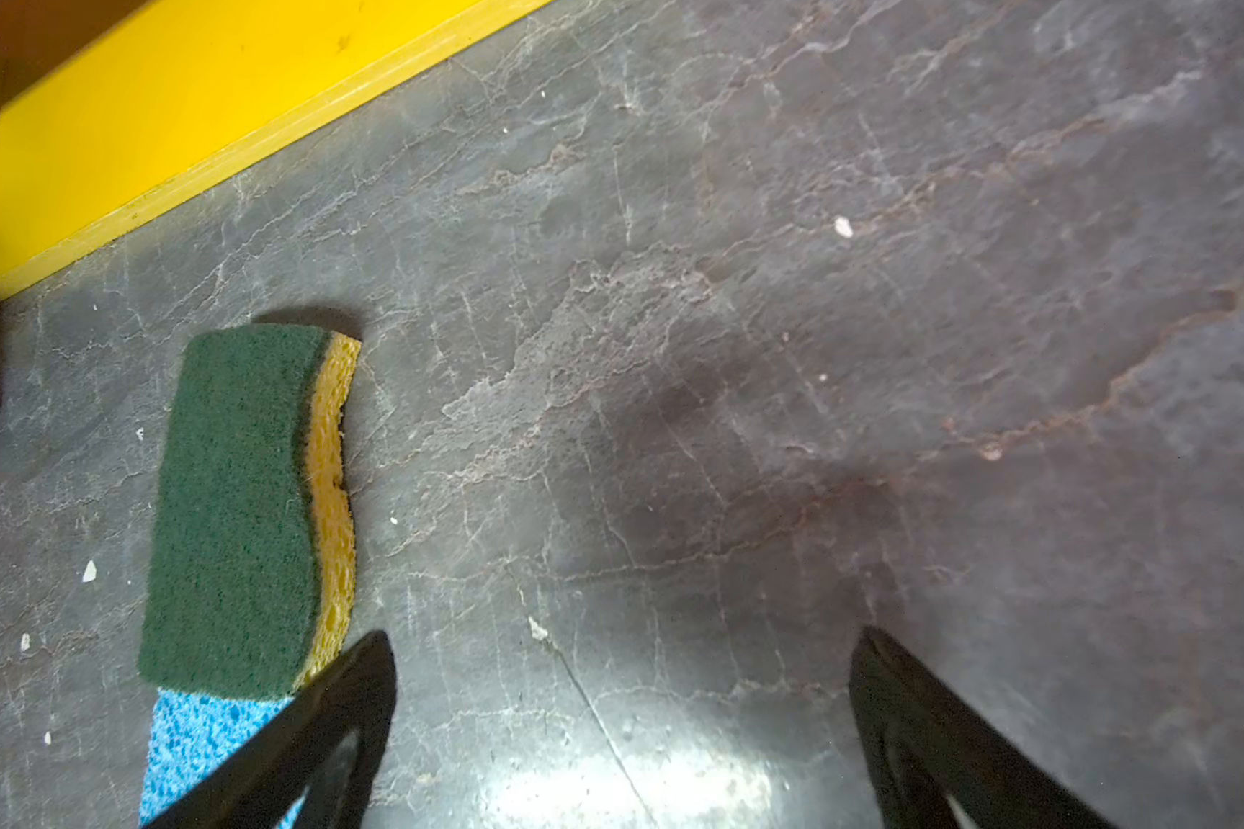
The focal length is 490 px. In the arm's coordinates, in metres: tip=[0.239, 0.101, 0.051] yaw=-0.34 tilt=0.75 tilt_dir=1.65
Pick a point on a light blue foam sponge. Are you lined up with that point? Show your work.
Light blue foam sponge: at (204, 728)
Going straight down, the gripper lands at: (664, 611)
Offset right in the picture ≈ -0.150 m
Offset up in the picture ≈ -0.039 m
Picture right, in the arm's axes = (cos(yaw), sin(yaw)) = (cos(-0.34), sin(-0.34)) = (0.943, -0.333)
Picture up, in the arm's axes = (-sin(yaw), cos(yaw)) = (0.333, 0.943)
Move = offset right × picture right + offset up × picture up = -0.150 × (0.943, -0.333) + (-0.039) × (0.333, 0.943) = (-0.154, 0.013) m
Target = tip + move = (0.239, 0.101) + (-0.154, 0.013) = (0.085, 0.114) m
Length of the move = √((-0.154)² + 0.013²) = 0.155 m
Lined up (within 0.02 m)? 0.155 ≥ 0.02, so no
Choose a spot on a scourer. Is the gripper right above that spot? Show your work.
Scourer: at (252, 563)
Going straight down, the gripper lands at: (664, 611)
Offset right in the picture ≈ -0.125 m
Offset up in the picture ≈ 0.011 m
Picture right, in the arm's axes = (cos(yaw), sin(yaw)) = (cos(-0.34), sin(-0.34)) = (0.943, -0.333)
Picture up, in the arm's axes = (-sin(yaw), cos(yaw)) = (0.333, 0.943)
Move = offset right × picture right + offset up × picture up = -0.125 × (0.943, -0.333) + 0.011 × (0.333, 0.943) = (-0.114, 0.052) m
Target = tip + move = (0.239, 0.101) + (-0.114, 0.052) = (0.125, 0.153) m
Length of the move = √((-0.114)² + 0.052²) = 0.125 m
Lined up (within 0.02 m)? 0.125 ≥ 0.02, so no
